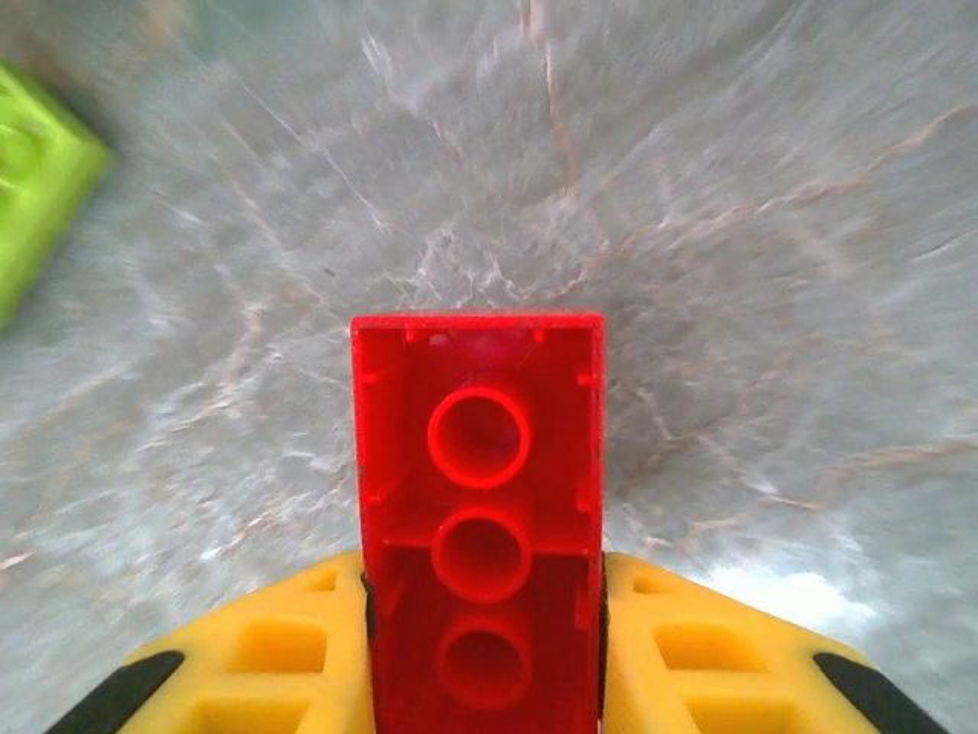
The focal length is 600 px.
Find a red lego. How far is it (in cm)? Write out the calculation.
Pixel: (491, 612)
Opposite edges: (362, 523), (601, 523)
Apparent size = 601 - 362 = 239 px
Real size: about 3.1 cm
Distance from the camera = focal length * real size / apparent size = 600 * 3.1 / 239 = 7.8 cm
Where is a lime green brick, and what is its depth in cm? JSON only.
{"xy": [52, 161], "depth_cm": 13.1}
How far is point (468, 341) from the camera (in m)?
0.089
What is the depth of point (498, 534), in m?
0.086
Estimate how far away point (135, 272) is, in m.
0.143
